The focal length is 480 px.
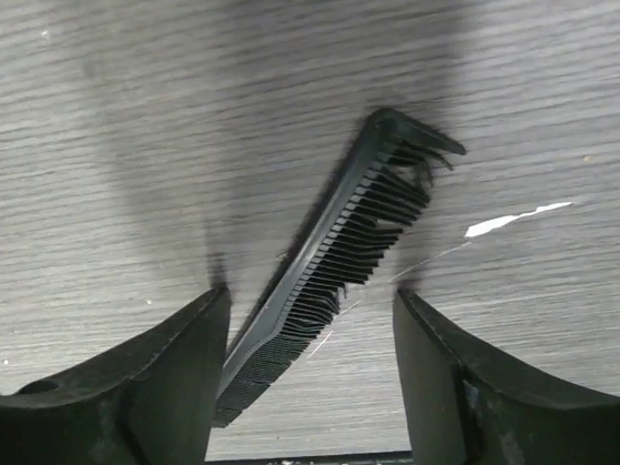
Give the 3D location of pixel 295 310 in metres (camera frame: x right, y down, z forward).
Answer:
(-0.005, 0.025, 0.153)

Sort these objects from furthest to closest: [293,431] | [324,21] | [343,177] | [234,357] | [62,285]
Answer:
[293,431] > [234,357] > [62,285] > [343,177] > [324,21]

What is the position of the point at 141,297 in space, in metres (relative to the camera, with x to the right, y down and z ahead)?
(-0.054, 0.021, 0.153)

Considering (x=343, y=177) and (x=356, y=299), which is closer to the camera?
(x=343, y=177)

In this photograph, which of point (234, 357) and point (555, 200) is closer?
point (555, 200)

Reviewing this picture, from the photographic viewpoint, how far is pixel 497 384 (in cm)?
7.3

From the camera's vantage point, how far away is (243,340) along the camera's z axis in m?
0.17

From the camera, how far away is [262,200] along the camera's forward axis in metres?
0.12

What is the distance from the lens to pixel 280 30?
0.09 meters

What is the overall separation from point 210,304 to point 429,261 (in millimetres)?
63

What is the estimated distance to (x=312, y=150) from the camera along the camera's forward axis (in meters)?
0.11

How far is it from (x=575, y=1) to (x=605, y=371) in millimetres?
144

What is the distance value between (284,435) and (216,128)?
0.546ft

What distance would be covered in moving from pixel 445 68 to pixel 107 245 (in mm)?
101

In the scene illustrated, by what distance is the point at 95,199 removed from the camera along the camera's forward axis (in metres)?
0.12

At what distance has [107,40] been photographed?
96 millimetres

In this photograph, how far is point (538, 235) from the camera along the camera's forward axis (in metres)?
0.13

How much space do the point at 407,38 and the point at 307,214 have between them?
5.0 centimetres

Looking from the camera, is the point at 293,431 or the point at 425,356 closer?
the point at 425,356

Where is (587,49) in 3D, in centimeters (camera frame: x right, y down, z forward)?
(5.5, -3.6, 9.4)

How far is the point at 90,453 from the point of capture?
0.06 m

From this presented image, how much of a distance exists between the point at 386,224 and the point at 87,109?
7.7 centimetres

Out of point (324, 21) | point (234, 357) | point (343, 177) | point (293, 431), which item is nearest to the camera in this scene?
point (324, 21)
